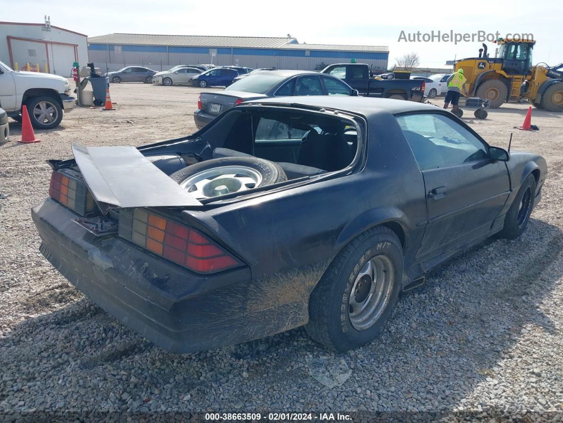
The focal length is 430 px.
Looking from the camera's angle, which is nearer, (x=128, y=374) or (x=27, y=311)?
(x=128, y=374)

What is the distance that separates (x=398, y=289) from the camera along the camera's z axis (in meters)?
2.91

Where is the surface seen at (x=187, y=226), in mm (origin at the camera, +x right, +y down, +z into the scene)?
(-448, 71, 2047)

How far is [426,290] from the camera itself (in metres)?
3.49

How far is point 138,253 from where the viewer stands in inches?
87.1

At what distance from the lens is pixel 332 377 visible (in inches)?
97.2

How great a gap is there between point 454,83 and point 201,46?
4246 cm

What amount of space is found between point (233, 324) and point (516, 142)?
36.9 feet

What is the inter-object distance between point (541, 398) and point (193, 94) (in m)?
23.3

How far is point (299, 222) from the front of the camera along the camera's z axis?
2.24 m

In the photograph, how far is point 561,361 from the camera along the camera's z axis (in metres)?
2.67

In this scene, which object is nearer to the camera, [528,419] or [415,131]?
[528,419]

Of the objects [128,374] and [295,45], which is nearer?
[128,374]

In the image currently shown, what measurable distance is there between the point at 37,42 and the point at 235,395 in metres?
44.6

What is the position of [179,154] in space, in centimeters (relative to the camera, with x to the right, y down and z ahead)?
(-86, -48, 363)

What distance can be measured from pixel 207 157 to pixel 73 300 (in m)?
1.56

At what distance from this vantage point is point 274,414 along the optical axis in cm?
219

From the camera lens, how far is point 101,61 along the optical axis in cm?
5166

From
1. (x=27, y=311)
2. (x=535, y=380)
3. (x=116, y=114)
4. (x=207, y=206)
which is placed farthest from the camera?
(x=116, y=114)

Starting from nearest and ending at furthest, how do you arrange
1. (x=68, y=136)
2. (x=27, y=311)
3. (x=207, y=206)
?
(x=207, y=206)
(x=27, y=311)
(x=68, y=136)

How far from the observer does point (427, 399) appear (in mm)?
2326

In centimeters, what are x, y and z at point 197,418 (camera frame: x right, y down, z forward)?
(-42, 103, 214)

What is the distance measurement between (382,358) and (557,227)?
137 inches
